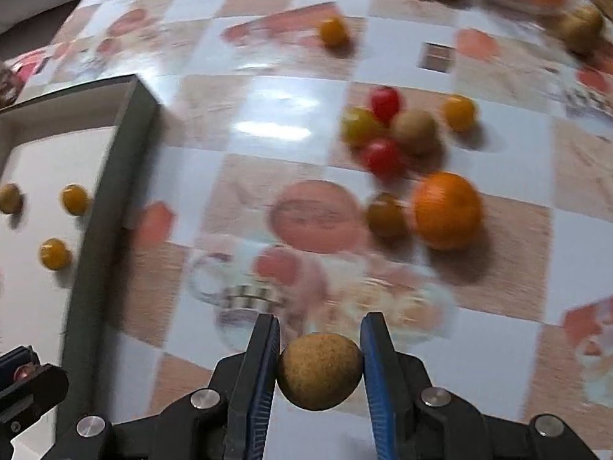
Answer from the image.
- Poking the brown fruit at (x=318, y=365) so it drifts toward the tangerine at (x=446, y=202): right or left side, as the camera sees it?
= left
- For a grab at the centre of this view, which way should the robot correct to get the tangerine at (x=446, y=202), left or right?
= right
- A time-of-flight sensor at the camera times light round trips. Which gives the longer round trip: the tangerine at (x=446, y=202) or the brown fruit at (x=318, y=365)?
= the tangerine
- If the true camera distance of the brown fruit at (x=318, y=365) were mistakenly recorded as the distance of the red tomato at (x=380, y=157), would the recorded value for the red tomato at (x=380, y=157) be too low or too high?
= too low
